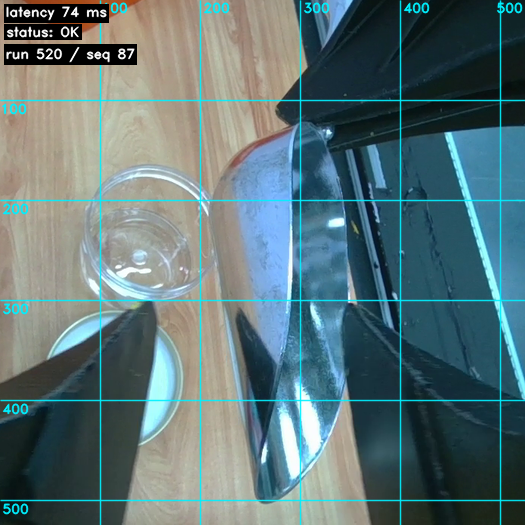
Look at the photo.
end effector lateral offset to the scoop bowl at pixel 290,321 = Right 1 cm.
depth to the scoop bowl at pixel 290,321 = 13 cm.
